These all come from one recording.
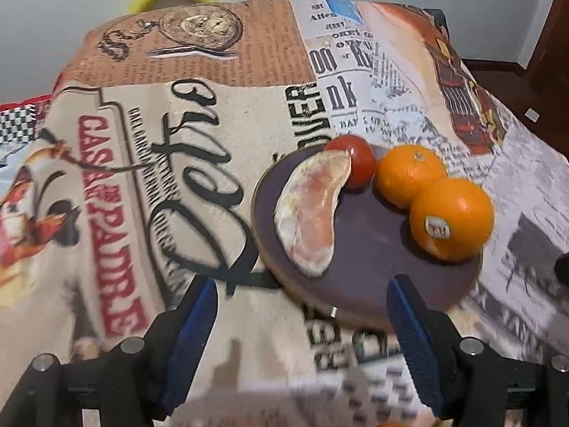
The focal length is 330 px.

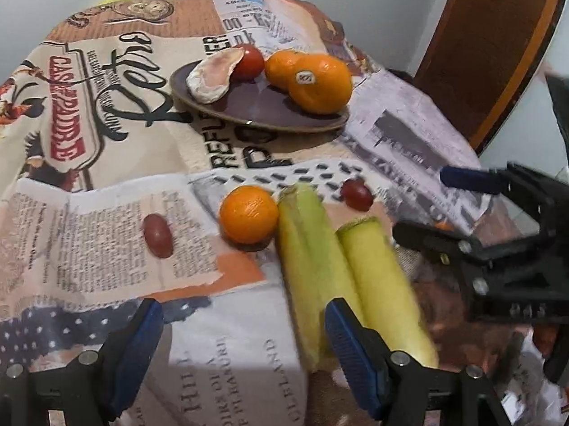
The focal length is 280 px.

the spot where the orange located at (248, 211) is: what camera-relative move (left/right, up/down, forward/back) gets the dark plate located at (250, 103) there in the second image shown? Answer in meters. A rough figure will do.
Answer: 0.00 m left, 0.12 m down and 0.11 m back.
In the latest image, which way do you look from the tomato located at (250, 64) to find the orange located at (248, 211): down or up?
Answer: Down.
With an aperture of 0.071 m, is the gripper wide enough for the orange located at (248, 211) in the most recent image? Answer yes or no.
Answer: Yes.
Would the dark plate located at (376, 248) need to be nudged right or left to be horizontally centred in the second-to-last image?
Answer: Left.
